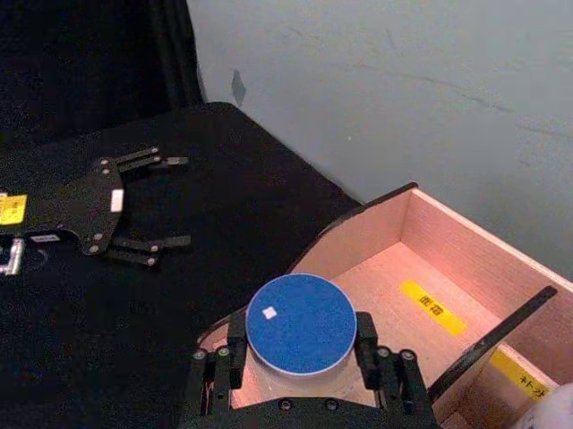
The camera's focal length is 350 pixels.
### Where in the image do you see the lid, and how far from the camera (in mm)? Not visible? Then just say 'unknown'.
(302,323), 148 mm

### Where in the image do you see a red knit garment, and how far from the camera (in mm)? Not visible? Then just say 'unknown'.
unknown

